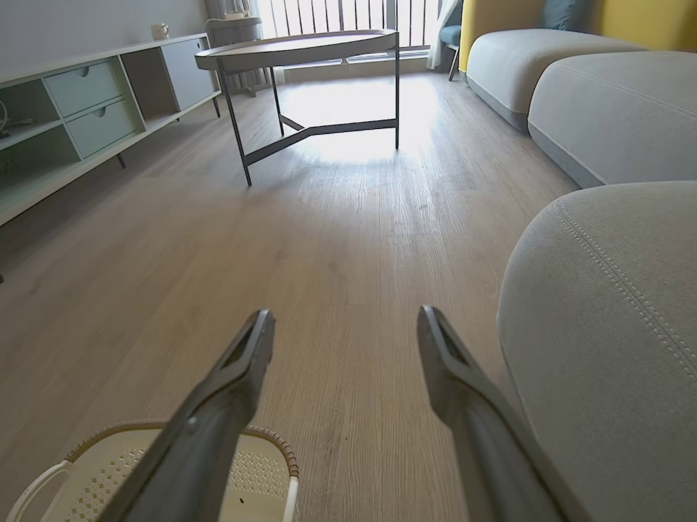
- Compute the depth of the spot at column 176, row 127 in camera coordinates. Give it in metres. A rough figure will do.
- 2.32 metres.
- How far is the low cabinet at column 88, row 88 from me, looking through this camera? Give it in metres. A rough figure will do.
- 1.34 metres.
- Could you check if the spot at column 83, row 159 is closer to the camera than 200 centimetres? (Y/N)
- Y.
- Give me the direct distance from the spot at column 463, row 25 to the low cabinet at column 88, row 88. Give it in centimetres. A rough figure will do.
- 220 centimetres.
